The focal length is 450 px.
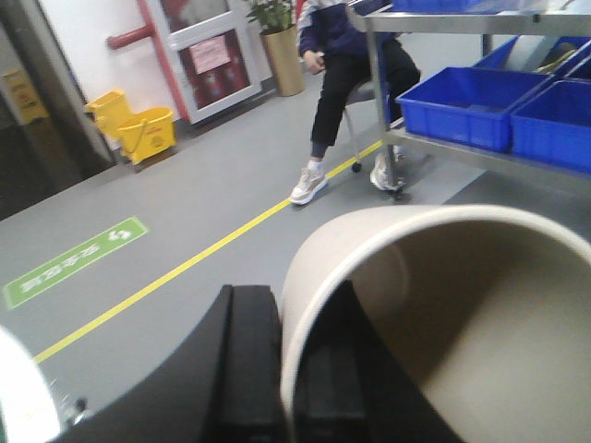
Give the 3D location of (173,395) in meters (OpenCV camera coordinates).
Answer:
(-0.017, 0.030, 0.070)

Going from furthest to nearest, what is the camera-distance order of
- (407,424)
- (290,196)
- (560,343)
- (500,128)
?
(290,196) > (500,128) > (560,343) > (407,424)

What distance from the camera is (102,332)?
1.962 meters

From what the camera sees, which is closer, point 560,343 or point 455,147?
point 560,343

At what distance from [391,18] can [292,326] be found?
174.1 centimetres

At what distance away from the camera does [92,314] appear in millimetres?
2088

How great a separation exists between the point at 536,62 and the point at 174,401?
7.361 feet

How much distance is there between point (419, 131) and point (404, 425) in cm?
192.1

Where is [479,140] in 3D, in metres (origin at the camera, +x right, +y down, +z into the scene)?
(0.700, -0.218, 1.661)

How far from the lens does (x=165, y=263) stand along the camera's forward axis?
89.83 inches

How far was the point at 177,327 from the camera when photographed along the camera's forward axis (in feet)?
6.129

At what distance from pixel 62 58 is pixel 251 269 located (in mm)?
2231

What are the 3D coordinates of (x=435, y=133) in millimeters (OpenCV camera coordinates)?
(593, -269, 1821)

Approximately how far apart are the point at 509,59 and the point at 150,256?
194.4cm

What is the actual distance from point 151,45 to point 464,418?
3714 millimetres

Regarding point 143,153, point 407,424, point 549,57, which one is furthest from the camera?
point 143,153

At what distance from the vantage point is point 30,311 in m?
2.241

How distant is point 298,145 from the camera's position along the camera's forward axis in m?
3.039

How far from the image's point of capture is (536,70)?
1917 millimetres

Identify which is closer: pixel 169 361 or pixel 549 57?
pixel 169 361

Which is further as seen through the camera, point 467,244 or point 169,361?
point 467,244

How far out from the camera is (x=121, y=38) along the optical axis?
10.781ft

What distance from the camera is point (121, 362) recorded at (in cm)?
178.6
